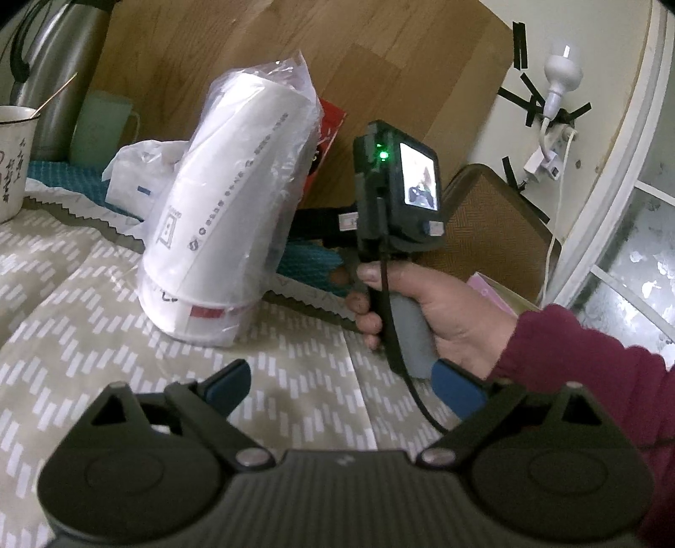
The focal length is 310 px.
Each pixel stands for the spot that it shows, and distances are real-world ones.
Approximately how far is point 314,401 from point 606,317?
73.8cm

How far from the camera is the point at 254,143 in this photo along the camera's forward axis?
0.454ft

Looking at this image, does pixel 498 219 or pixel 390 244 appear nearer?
pixel 390 244

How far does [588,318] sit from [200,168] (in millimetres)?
824

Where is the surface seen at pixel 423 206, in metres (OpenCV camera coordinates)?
(0.053, -0.057, 0.204)

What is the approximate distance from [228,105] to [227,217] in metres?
0.06

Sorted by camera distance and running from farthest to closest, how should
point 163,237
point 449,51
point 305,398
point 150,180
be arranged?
point 449,51
point 150,180
point 305,398
point 163,237

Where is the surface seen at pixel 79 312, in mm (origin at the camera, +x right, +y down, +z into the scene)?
(-153, 13, 133)

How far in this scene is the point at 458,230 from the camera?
1.813 ft

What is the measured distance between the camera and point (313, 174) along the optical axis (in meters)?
0.37

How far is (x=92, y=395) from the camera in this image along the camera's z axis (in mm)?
104

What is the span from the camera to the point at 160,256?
0.504 feet

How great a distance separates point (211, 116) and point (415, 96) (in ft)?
1.34

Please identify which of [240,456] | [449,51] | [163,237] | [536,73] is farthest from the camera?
[536,73]

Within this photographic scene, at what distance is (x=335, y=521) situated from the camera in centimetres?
4.1

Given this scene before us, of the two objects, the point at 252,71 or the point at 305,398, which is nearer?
the point at 252,71

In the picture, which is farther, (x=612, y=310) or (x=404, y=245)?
(x=612, y=310)

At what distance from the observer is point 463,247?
565 mm

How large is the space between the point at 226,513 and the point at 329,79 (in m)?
0.50

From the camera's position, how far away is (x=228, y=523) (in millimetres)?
38

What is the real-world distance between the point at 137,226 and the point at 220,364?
17.0cm

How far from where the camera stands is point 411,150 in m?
0.20

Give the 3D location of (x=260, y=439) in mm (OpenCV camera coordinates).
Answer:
(-43, 75, 142)
